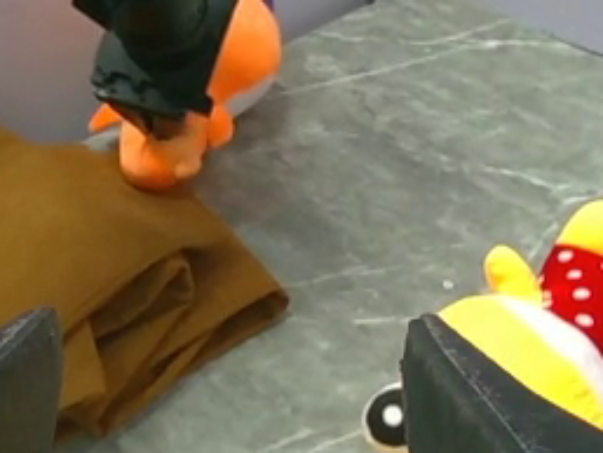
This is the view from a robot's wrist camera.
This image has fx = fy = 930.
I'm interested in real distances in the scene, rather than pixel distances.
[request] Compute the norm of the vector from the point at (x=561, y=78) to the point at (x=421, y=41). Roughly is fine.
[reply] about 5 in
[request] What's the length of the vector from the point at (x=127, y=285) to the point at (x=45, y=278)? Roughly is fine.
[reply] about 2 in
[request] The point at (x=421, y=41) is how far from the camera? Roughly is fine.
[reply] about 32 in
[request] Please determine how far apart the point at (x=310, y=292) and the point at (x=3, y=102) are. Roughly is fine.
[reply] about 13 in
